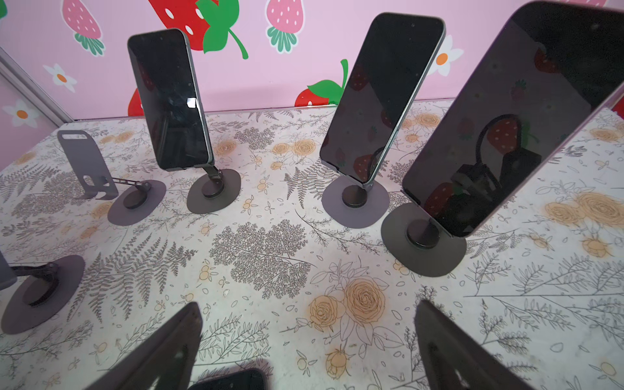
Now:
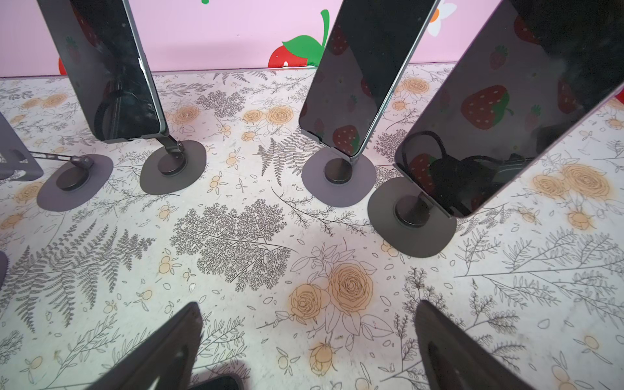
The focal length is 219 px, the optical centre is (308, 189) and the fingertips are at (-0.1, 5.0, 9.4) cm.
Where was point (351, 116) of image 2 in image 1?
[371, 145]
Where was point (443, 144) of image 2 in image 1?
[442, 172]
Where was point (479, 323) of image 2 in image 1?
[489, 341]
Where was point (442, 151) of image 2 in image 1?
[442, 178]
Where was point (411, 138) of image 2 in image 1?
[416, 166]
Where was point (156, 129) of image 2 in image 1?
[205, 159]
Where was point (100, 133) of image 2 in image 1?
[162, 163]
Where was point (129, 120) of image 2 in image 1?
[185, 152]
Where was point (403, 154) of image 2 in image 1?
[410, 180]
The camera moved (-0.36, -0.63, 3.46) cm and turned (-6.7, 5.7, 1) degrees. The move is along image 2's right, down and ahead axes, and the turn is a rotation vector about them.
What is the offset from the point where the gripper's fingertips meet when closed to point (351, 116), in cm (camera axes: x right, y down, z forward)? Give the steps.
Match in image 1: (371, 145)
Lens distortion: small
With the camera's turn undone = (371, 145) rotated by (6.7, -5.7, -1) degrees = (349, 118)
Shift in x = 349 - 351 = -2 px, too small to triangulate
Depth by eye ≈ 18.4 cm
Right of the camera ≈ 3.6 cm
Down from the camera ≈ -5.8 cm
From the fingertips = (right, down, depth) - fingertips = (3.6, -5.8, 18.4) - (-0.1, 5.0, 9.4) = (3.7, -10.8, 9.0) cm
Between the fingers? no
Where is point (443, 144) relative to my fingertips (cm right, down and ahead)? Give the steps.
Match in image 1: (442, 172)
Lens distortion: small
With the camera's turn undone = (442, 172) rotated by (6.7, -5.7, -1) degrees = (415, 145)
Shift in x = 415 - 443 = -28 px
Pixels from centre = 415 - 308 = 107 px
Depth = (focal length × move right - pixels from centre × move ahead) / shift = (219 × (-0.36) - 107 × 3.46) / (-28) = (-78.84 - 370.22) / (-28) = -449.06 / (-28) = 16.0 cm
Right of the camera ≈ 9.9 cm
Down from the camera ≈ -3.1 cm
From the fingertips = (right, down, depth) - fingertips = (9.9, -3.1, 16.0) - (-0.1, 5.0, 9.4) = (10.0, -8.1, 6.6) cm
Between the fingers? no
